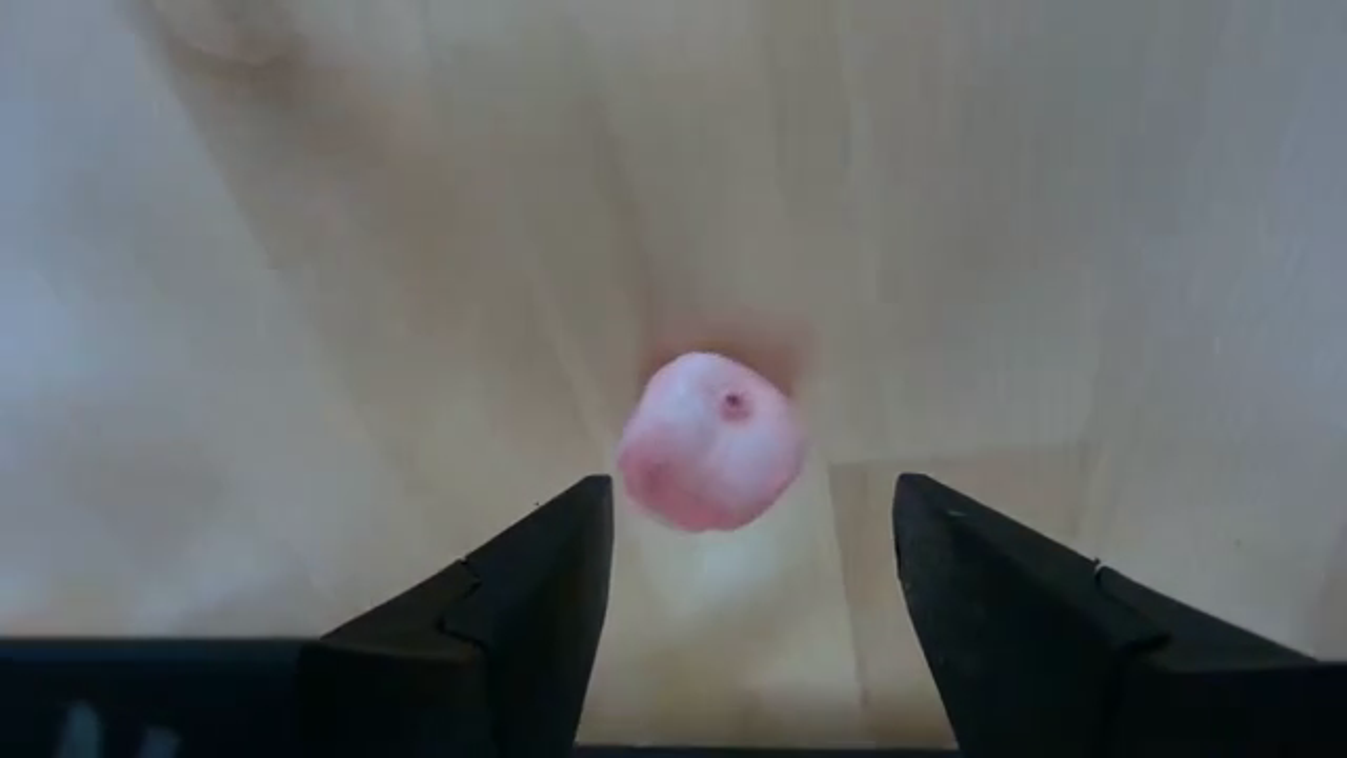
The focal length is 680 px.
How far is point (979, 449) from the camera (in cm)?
14.5
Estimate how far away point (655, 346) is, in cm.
13.6
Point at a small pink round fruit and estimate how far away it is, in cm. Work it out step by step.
Position in the image: (714, 441)
Edges: (671, 527), (753, 370)
Apparent size = sqrt((753 - 671)^2 + (527 - 370)^2) = 177 px
Actual size: about 3.7 cm
Distance from the camera = focal length * actual size / apparent size = 680 * 3.7 / 177 = 14.2 cm
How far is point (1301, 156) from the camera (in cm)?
10.8
